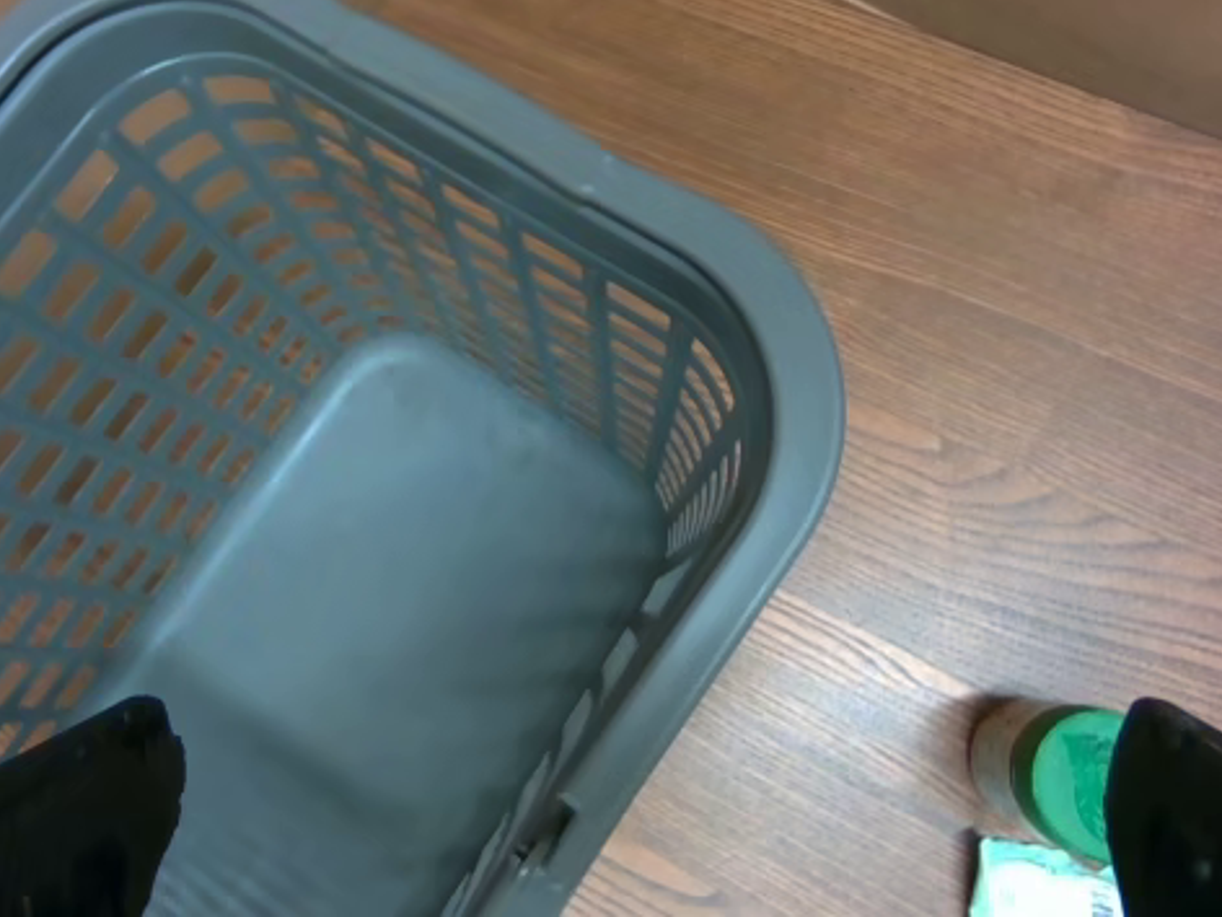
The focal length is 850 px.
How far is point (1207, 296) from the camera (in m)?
0.504
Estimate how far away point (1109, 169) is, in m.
0.528
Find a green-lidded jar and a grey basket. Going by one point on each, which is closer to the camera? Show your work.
Green-lidded jar: pixel (1042, 747), depth ≈ 37.7 cm
Grey basket: pixel (309, 400), depth ≈ 50.3 cm
Compare the depths: 37.7 < 50.3
Closer: green-lidded jar
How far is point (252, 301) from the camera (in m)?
0.418
